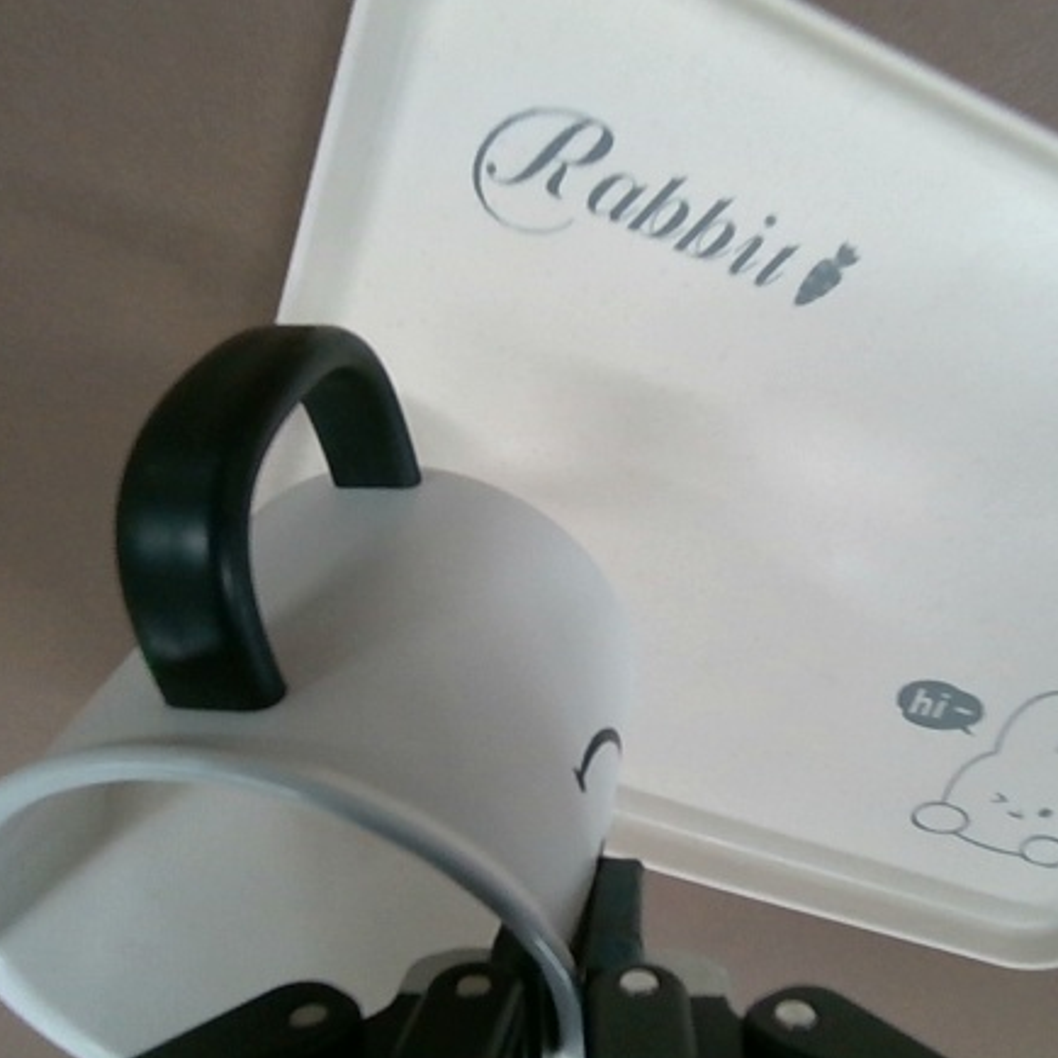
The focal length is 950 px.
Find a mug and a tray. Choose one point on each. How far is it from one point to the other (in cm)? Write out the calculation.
Mug: pixel (232, 833), depth: about 17.9 cm
Tray: pixel (983, 480), depth: about 24.3 cm
Offset across the image: about 18.3 cm
Depth offset = 24.3 - 17.9 = 6.4 cm
Distance = sqrt(offset across the image^2 + depth offset^2) = sqrt(18.3^2 + 6.4^2) = 19.4 cm
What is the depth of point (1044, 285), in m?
0.220
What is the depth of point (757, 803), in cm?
29.3
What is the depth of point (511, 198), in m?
0.207
